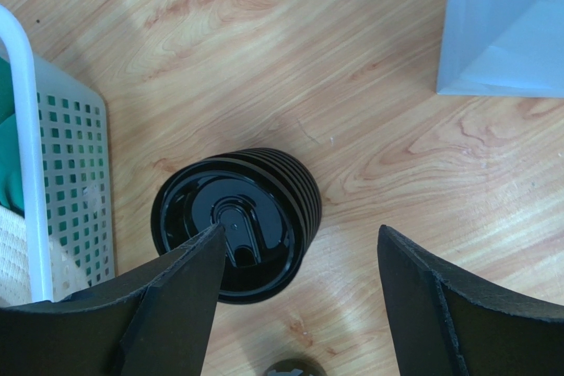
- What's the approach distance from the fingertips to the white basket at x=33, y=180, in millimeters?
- 45 millimeters
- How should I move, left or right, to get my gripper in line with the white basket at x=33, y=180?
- left
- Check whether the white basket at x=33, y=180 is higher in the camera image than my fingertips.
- yes
